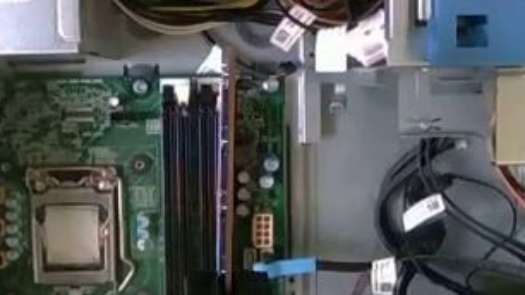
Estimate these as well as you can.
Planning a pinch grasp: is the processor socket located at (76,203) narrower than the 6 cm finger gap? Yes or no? Yes.
